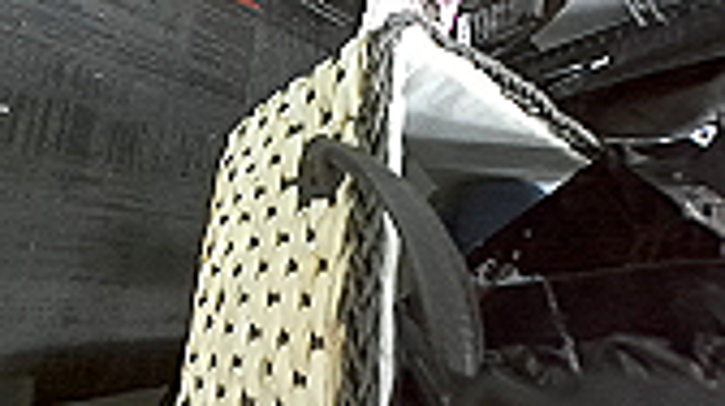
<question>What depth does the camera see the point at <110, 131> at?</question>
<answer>64.5 cm</answer>
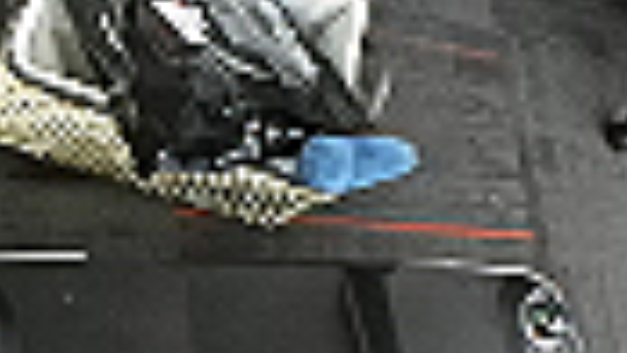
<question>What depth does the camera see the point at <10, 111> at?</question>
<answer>63.0 cm</answer>
